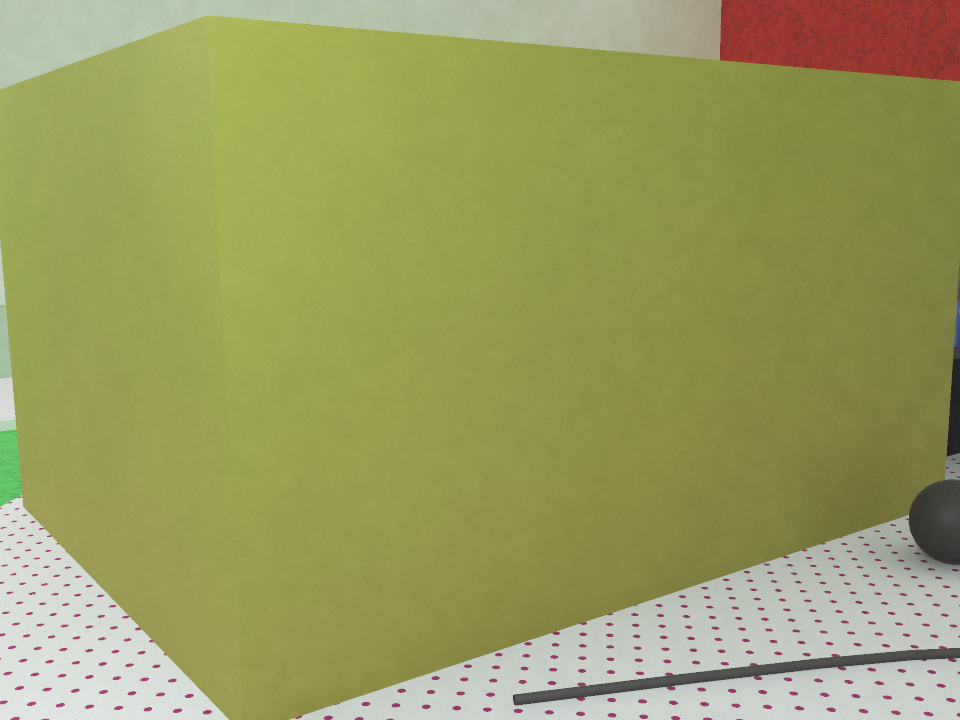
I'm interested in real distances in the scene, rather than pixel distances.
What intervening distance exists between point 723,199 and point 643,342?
7.1 cm

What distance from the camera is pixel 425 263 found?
35.0 centimetres

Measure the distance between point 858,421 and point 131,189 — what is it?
1.142ft

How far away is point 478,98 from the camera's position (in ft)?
1.16

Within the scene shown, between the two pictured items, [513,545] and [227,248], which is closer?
[227,248]

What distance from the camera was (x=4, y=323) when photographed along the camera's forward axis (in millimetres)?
3734

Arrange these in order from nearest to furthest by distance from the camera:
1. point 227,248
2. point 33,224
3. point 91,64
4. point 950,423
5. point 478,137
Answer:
1. point 227,248
2. point 478,137
3. point 91,64
4. point 33,224
5. point 950,423

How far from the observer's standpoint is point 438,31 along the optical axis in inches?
175.71

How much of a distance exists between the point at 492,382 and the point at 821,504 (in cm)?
21.1

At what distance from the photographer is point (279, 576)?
0.33 m

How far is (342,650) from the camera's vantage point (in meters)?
0.35

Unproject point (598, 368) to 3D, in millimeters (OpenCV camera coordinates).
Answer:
(46, 3, 402)

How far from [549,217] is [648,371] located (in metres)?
0.08

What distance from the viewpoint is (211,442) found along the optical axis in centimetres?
32.9

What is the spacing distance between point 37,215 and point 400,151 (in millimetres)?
226

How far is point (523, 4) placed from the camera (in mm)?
4662

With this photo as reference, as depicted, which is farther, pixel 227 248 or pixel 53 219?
pixel 53 219

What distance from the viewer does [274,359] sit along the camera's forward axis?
0.32 metres

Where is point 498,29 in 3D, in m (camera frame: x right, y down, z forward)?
(0.082, -1.458, 4.613)

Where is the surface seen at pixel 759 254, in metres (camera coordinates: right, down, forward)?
(0.120, -0.045, 0.448)

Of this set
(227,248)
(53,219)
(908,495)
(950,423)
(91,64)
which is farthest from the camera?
(950,423)

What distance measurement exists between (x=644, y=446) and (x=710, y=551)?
0.07 metres

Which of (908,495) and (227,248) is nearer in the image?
(227,248)
